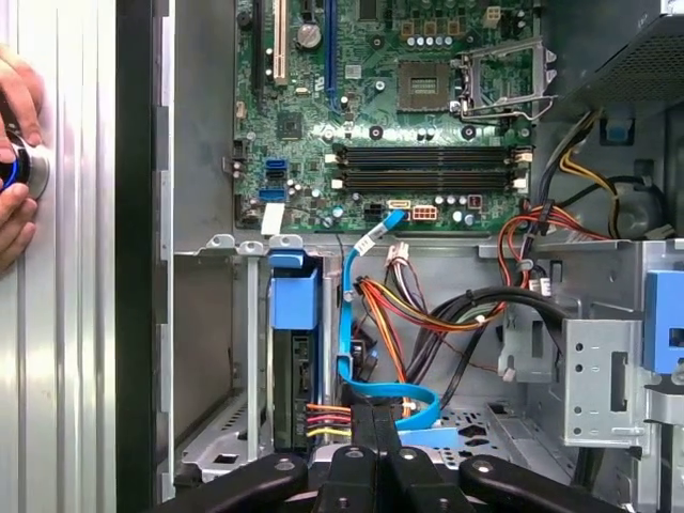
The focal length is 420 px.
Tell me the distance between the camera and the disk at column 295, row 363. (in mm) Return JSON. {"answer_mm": 222}
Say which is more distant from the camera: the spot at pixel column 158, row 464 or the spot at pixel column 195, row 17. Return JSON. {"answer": "spot at pixel column 195, row 17"}
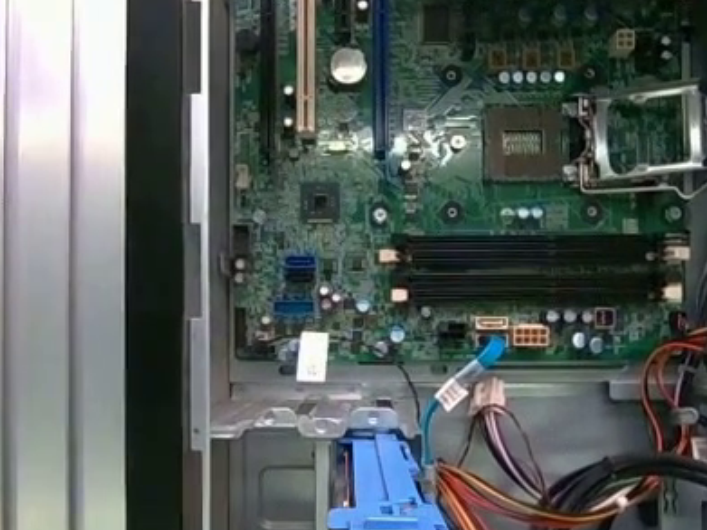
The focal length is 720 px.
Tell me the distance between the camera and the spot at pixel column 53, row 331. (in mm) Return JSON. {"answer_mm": 412}
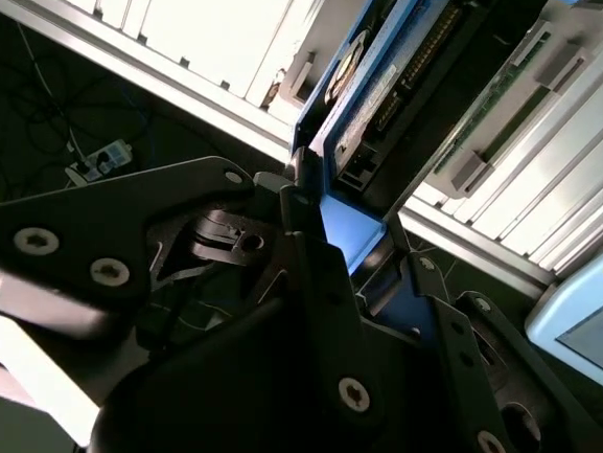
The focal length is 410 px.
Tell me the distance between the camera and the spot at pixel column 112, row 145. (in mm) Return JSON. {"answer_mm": 1303}
